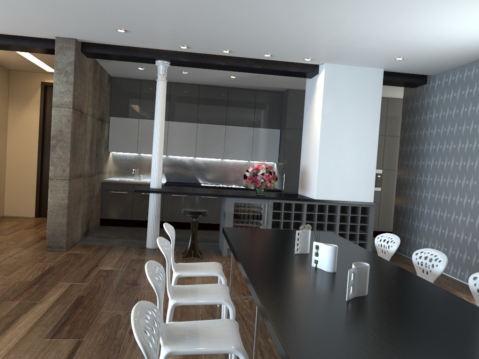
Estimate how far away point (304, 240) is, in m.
3.287
